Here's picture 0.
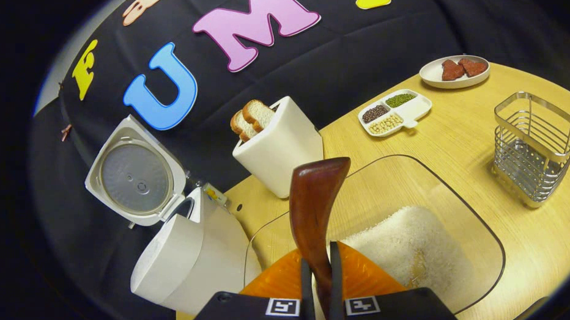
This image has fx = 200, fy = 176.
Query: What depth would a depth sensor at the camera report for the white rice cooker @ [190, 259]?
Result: 19.0 cm, roughly.
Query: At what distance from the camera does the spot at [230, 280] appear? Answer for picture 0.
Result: I'd estimate 20.8 cm.
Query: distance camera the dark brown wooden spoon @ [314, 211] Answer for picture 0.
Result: The dark brown wooden spoon @ [314, 211] sits about 9.6 cm away.
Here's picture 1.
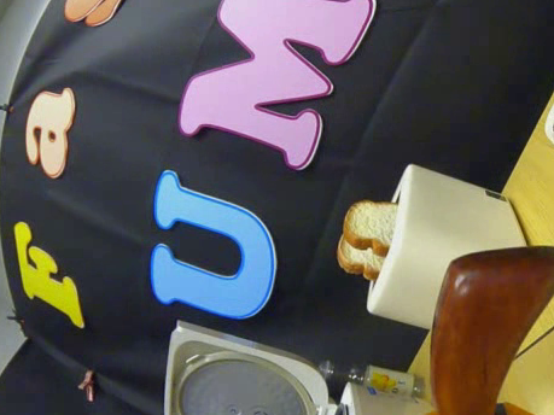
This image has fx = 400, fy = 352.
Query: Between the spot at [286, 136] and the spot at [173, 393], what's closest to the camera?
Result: The spot at [173, 393] is closest.
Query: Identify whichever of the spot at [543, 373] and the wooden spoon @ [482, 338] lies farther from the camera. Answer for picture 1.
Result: My answer is the spot at [543, 373].
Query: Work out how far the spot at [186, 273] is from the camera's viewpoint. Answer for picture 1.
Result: 90.8 cm, roughly.
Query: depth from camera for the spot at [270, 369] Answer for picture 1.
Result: I'd estimate 50.6 cm.
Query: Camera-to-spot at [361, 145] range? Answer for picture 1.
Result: That's 66.8 cm.
